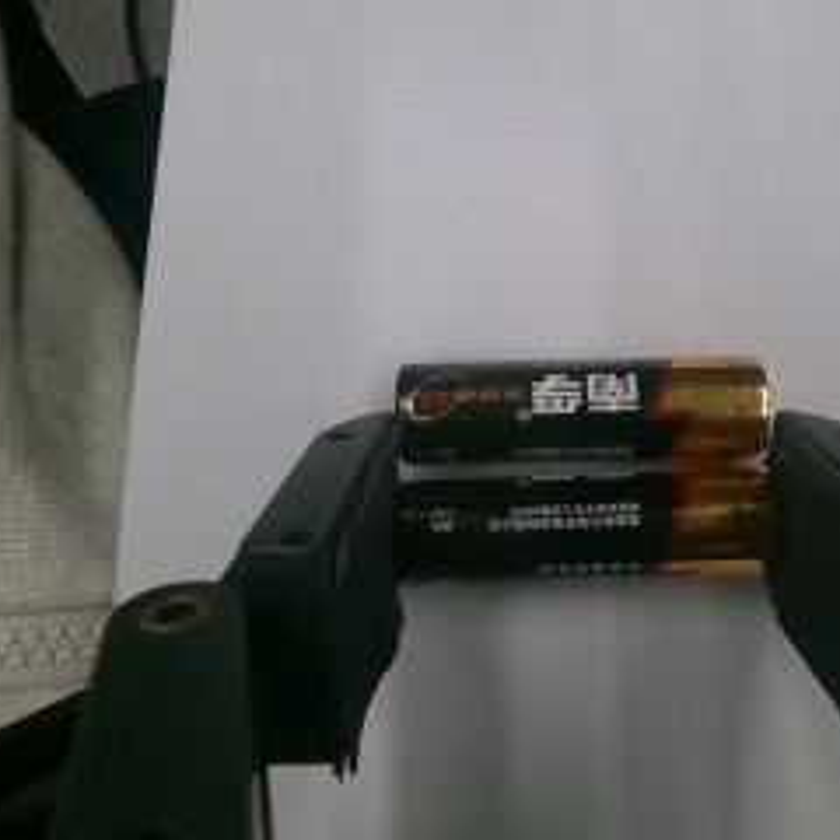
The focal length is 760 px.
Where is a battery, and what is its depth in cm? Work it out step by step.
Location: (607, 411)
Edges: (400, 414), (768, 406)
Size in pixels = sqrt((768 - 400)^2 + (414 - 406)^2) = 368 px
Real size: about 4.2 cm
Distance = focal length * real size / size in pixels = 760 * 4.2 / 368 = 8.7 cm
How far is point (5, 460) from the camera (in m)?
0.132
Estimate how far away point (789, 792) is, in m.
0.103
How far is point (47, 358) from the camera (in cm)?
16.2
